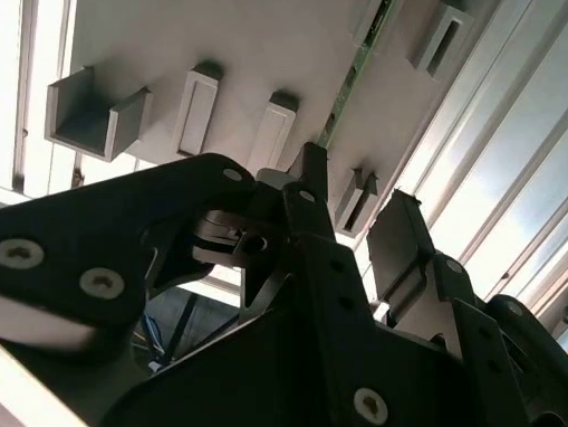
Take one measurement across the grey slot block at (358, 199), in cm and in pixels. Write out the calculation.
True size ~ 4.2 cm
Edges: (344, 232), (370, 173)
Size in the image = sqrt((370 - 344)**2 + (232 - 173)**2) = 64 px
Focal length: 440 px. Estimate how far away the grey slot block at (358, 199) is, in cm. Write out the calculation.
Depth = focal length * true size / size in the image = 440 * 4.2 / 64 = 28.9 cm
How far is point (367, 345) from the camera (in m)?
0.076
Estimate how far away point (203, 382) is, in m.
0.065
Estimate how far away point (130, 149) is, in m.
0.289
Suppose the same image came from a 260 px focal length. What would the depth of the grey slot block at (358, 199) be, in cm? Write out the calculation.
Depth = focal length * true size / size in the image = 260 * 4.2 / 64 = 17.1 cm
